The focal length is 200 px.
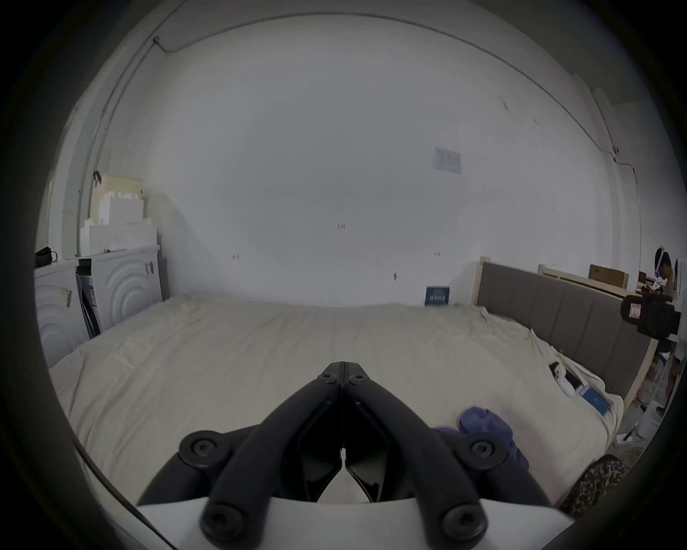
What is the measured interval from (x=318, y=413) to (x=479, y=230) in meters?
1.485

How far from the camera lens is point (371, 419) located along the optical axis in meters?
0.065

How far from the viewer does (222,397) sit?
38.1 cm

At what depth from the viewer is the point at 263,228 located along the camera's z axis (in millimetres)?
1111

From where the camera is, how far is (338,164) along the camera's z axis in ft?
3.489

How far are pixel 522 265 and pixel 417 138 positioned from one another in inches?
50.10

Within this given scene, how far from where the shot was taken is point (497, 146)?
3.416ft

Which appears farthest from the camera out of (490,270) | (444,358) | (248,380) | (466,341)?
(490,270)

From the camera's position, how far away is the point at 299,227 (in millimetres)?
1120

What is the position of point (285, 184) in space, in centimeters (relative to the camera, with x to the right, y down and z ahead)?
(-33.9, -52.6, 107.1)

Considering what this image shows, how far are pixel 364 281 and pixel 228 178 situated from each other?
1.070 m

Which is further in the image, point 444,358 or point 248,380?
point 444,358

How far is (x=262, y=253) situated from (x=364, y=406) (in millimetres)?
1189

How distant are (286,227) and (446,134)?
1227 millimetres

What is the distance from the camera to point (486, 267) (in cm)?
107.1

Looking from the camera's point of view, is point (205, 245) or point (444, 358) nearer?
point (444, 358)

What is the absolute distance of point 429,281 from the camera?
121.3 centimetres

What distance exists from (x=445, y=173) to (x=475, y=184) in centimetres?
24.9

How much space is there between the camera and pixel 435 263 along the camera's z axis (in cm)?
119.4

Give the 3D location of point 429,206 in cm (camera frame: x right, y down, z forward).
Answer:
(52.1, -42.2, 112.8)

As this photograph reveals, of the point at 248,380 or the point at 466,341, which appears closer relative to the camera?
the point at 248,380

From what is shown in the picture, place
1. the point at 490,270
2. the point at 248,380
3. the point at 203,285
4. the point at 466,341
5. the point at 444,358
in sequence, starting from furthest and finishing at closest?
the point at 203,285
the point at 490,270
the point at 466,341
the point at 444,358
the point at 248,380

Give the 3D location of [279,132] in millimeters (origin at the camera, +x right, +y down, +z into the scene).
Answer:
(-393, -879, 1003)
